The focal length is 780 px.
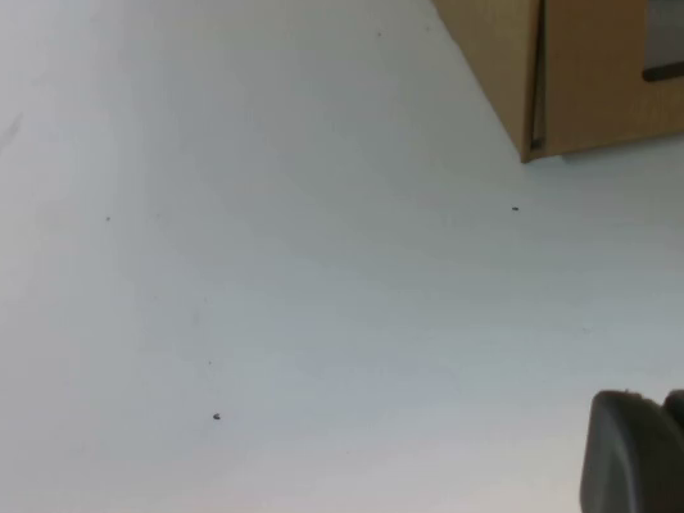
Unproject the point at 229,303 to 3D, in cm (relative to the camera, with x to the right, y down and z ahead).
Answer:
(-5.0, 2.1, 34.1)

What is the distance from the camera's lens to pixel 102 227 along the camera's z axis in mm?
396

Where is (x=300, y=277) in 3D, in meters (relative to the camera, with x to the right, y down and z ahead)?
(-0.018, 0.010, 0.349)

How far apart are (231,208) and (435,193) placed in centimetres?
10.3

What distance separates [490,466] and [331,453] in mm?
55

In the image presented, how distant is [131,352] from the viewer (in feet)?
1.06

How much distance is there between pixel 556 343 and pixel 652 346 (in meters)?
0.04

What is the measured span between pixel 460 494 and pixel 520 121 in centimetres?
20.9

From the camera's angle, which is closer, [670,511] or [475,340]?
[670,511]

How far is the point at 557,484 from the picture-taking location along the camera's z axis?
254 mm

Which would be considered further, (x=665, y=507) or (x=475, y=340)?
(x=475, y=340)

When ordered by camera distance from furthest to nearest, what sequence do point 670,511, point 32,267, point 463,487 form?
point 32,267
point 463,487
point 670,511

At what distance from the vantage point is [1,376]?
323 millimetres

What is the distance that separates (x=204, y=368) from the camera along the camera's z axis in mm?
312

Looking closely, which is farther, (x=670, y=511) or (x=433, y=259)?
(x=433, y=259)

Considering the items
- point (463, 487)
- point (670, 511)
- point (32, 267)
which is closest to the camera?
point (670, 511)

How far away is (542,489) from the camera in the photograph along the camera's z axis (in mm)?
253

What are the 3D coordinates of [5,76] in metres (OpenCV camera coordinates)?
(-0.232, -0.124, 0.549)

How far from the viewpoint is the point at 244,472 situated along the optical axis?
0.27 meters

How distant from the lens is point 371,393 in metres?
0.29

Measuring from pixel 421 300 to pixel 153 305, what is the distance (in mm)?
119

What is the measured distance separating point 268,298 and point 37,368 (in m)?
0.10

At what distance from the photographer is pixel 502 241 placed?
0.35 m
